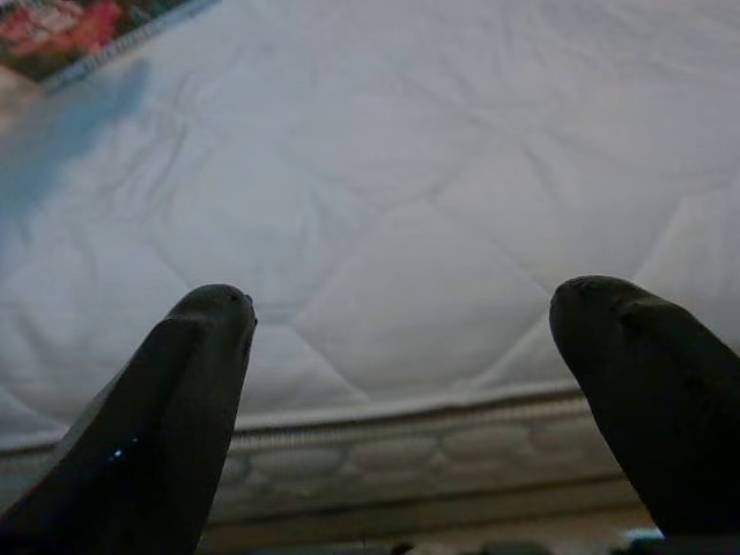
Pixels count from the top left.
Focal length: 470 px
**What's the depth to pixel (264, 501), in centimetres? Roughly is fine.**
Approx. 37 centimetres.

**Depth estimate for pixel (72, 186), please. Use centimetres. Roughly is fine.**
Approx. 30 centimetres.

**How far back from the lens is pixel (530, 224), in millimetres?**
Approx. 286 millimetres.

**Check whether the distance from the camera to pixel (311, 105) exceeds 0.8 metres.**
No.

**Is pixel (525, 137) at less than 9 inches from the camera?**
No.

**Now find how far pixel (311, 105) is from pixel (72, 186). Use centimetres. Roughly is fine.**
Approx. 17 centimetres.

